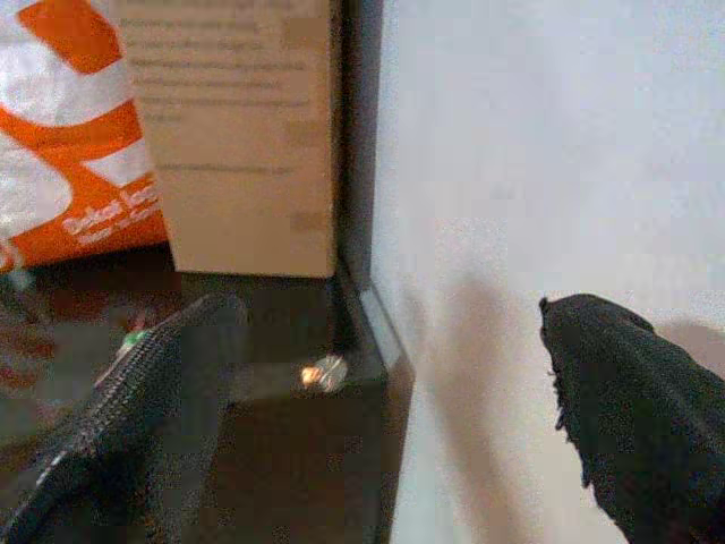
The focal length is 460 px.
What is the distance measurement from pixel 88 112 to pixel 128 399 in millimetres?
454

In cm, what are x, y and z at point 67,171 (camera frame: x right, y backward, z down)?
(-28.9, -44.7, -9.2)

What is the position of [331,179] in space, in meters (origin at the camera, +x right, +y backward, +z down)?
(-0.030, -0.438, -0.082)

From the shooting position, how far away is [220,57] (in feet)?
1.22

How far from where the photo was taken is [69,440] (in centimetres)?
5.6

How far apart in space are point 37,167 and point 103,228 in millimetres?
82

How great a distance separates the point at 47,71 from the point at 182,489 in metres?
0.46

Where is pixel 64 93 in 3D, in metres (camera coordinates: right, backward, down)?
(-0.267, -0.409, -0.154)

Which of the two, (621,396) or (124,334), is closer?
(621,396)

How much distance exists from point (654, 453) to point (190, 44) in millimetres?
409

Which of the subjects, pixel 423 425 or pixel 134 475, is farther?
pixel 423 425

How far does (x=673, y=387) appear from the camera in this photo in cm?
6.4

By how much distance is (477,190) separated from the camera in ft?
0.78

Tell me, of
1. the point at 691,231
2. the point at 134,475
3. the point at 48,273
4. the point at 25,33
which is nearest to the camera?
the point at 134,475

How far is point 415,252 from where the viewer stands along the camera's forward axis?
0.36 metres

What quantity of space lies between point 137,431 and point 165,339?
16 millimetres

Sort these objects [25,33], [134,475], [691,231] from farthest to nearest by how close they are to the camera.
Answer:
[25,33] → [691,231] → [134,475]

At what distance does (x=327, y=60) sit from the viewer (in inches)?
14.75

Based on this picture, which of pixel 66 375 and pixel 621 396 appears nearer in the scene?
pixel 621 396

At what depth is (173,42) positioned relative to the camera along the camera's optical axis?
369 millimetres

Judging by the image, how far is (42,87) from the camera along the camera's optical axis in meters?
0.40

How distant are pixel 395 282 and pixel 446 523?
0.20 meters

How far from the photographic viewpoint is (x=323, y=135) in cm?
41.0
